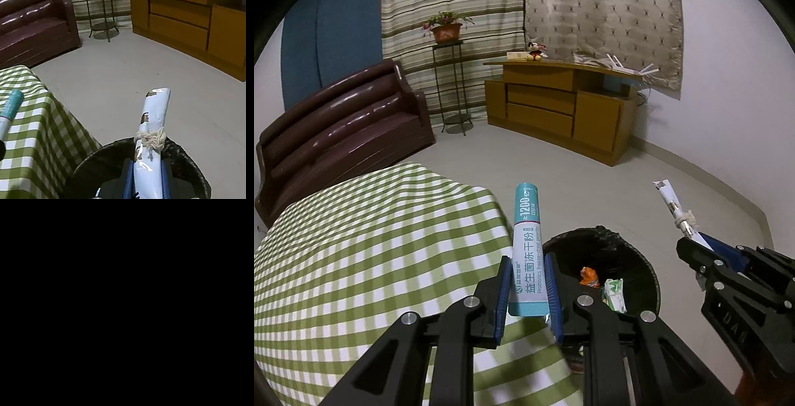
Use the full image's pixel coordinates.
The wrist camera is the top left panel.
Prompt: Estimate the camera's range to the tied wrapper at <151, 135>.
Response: Approx. 0.124 metres

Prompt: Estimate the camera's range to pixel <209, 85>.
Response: Approx. 1.207 metres

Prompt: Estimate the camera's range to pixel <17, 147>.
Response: Approx. 0.198 metres

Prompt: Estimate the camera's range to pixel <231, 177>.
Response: Approx. 0.694 metres

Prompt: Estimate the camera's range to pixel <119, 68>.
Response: Approx. 1.514 metres

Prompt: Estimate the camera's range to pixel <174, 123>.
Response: Approx. 0.995 metres

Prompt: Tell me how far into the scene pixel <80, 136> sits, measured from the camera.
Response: Approx. 0.370 metres

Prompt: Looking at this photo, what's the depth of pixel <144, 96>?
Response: Approx. 1.211 metres

